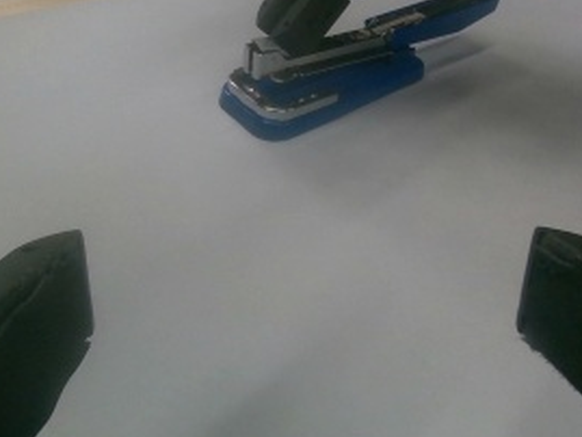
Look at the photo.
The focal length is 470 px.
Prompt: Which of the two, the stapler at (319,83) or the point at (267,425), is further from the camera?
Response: The stapler at (319,83).

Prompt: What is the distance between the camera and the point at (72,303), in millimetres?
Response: 75 millimetres from the camera.

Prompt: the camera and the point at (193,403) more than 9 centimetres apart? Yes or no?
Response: Yes

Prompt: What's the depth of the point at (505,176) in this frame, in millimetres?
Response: It's about 252 millimetres away.

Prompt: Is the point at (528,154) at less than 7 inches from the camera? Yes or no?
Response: No

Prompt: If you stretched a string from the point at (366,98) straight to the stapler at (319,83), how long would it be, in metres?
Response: 0.034 metres

